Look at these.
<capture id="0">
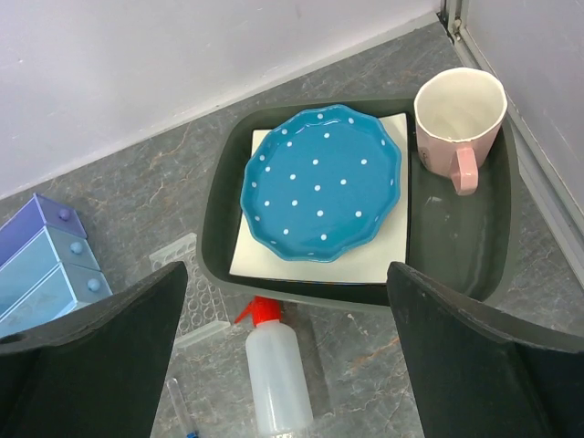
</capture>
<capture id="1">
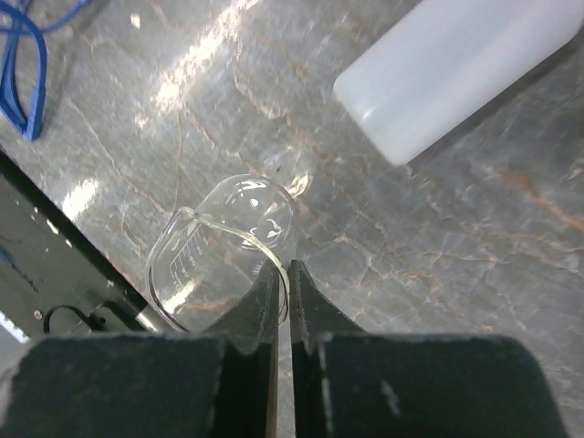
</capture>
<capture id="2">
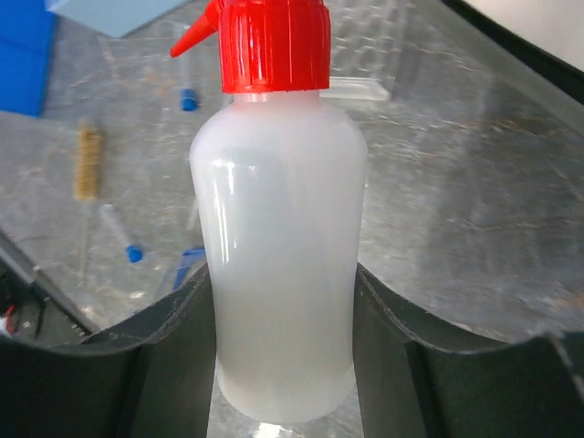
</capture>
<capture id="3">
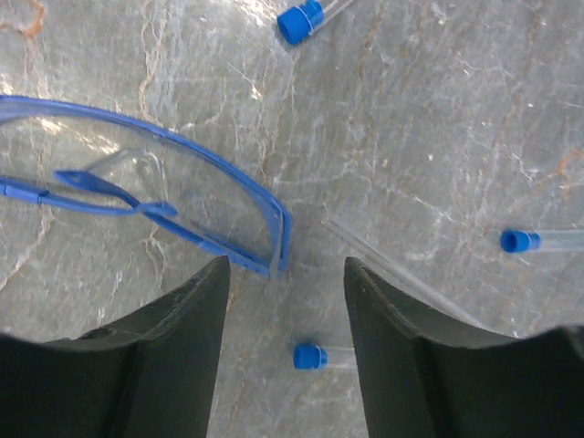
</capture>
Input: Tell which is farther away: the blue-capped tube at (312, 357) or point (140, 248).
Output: blue-capped tube at (312, 357)
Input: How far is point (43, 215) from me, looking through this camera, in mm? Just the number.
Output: 156
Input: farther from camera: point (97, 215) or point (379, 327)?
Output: point (97, 215)
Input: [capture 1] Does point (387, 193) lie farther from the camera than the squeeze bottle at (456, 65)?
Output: Yes
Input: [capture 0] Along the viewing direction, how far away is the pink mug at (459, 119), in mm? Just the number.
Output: 379
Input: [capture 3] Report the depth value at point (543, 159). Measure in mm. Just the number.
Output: 203
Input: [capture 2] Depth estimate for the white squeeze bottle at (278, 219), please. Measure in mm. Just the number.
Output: 99
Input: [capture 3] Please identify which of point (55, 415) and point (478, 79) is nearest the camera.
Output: point (55, 415)
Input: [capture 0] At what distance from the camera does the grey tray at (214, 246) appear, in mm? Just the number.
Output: 460
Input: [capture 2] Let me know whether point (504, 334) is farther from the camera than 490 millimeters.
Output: No
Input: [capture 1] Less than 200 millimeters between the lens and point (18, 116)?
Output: No
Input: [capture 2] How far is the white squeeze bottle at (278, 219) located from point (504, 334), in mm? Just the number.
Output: 191
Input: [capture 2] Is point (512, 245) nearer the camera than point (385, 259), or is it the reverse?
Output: point (512, 245)
